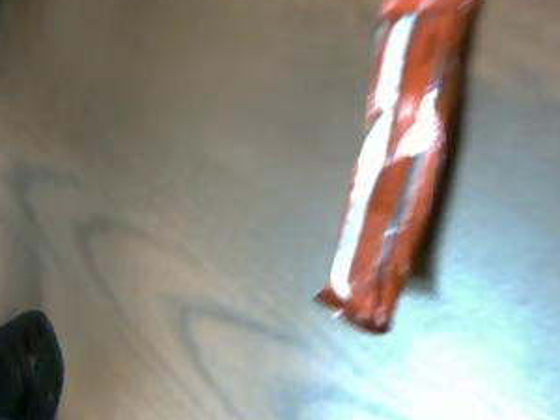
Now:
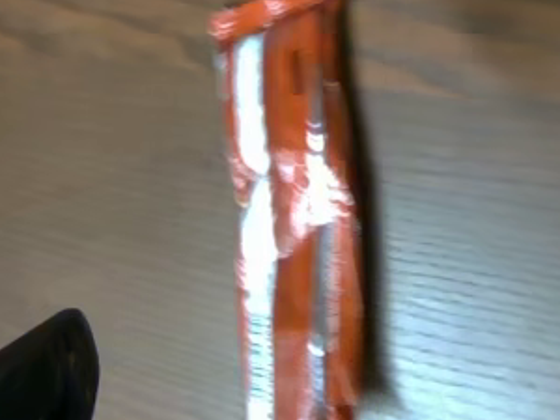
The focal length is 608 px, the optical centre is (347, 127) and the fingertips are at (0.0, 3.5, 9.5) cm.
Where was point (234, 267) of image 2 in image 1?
[350, 168]
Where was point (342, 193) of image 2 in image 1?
[438, 135]
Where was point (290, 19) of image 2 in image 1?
[435, 12]
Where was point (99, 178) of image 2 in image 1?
[276, 84]
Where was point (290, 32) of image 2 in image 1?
[433, 20]
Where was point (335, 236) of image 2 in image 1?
[424, 161]
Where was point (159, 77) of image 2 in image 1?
[336, 29]
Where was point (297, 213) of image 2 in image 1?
[404, 140]
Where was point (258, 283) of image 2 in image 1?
[365, 181]
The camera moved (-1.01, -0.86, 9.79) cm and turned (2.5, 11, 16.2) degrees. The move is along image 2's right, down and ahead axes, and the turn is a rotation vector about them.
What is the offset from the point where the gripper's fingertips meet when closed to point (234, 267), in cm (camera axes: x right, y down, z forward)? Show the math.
Same point in image 1: (350, 168)
Lens distortion: small
Corrected for the turn = (350, 168) rotated by (-2.5, -11, -16.2) degrees = (249, 209)
Shift in y = 209 - 267 = -58 px
Pixels from centre = 209 - 127 = 82 px
Depth = (focal length × move down - pixels from centre × move ahead) / shift = (608 × (-0.86) - 82 × 9.79) / (-58) = (-522.88 - 802.78) / (-58) = -1325.66 / (-58) = 22.9 cm
Right of the camera = (x - centre x) × depth / focal length = (234 - 347) × 22.9 / 608 = -4.3 cm
Down from the camera = (y - centre y) × depth / focal length = (267 - 127) × 22.9 / 608 = 5.3 cm
Offset = (right, down, depth) - fingertips = (-4.3, 5.3, 22.9) - (0.0, 3.5, 9.5) = (-4.3, 1.8, 13.4) cm
Between the fingers? no
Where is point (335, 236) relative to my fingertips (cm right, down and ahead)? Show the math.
Same point in image 1: (424, 161)
Lens distortion: small
Corrected for the turn = (424, 161) rotated by (-2.5, -11, -16.2) degrees = (319, 181)
Shift in y = 181 - 236 = -55 px
Pixels from centre = 181 - 127 = 54 px
Depth = (focal length × move down - pixels from centre × move ahead) / shift = (608 × (-0.86) - 54 × 9.79) / (-55) = (-522.88 - 528.66) / (-55) = -1051.54 / (-55) = 19.1 cm
Right of the camera = (x - centre x) × depth / focal length = (335 - 347) × 19.1 / 608 = -0.4 cm
Down from the camera = (y - centre y) × depth / focal length = (236 - 127) × 19.1 / 608 = 3.4 cm
Offset = (right, down, depth) - fingertips = (-0.4, 3.4, 19.1) - (0.0, 3.5, 9.5) = (-0.4, -0.1, 9.6) cm
Between the fingers? no
